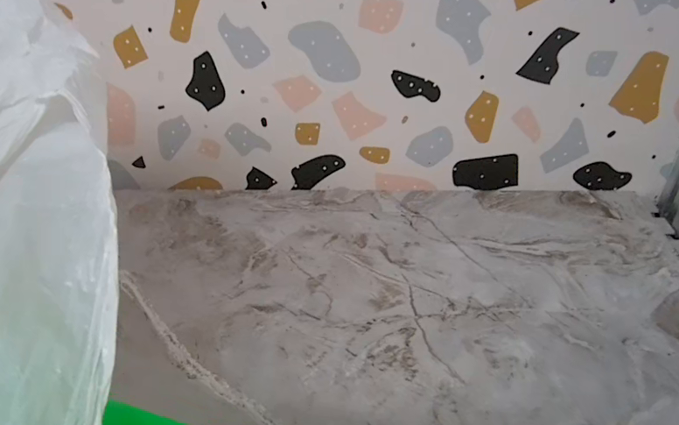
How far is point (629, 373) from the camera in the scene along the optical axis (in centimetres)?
36.2

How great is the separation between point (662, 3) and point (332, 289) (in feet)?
1.003

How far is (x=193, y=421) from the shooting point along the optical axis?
1.034ft

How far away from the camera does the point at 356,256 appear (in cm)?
44.1

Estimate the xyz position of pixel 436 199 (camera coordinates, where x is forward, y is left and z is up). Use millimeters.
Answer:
(504, -77, 7)

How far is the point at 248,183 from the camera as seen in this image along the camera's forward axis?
0.530 metres

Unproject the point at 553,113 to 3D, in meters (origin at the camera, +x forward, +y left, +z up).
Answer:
(0.511, -0.169, 0.070)

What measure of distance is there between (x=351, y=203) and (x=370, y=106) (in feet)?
0.245

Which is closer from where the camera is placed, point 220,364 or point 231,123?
point 220,364

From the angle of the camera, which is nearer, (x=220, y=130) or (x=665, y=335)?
(x=665, y=335)

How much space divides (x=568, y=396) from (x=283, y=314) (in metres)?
0.179

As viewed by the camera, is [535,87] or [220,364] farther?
[535,87]

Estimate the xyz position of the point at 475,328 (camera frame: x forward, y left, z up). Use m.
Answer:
(0.387, -0.086, -0.072)

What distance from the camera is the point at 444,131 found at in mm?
514

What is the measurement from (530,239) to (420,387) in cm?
17.1

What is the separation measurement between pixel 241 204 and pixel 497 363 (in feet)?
0.774

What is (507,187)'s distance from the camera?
0.543 meters

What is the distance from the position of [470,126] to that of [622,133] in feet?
0.402

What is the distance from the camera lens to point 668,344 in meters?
0.383

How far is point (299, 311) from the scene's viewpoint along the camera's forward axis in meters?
0.392

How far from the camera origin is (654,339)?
1.268 ft
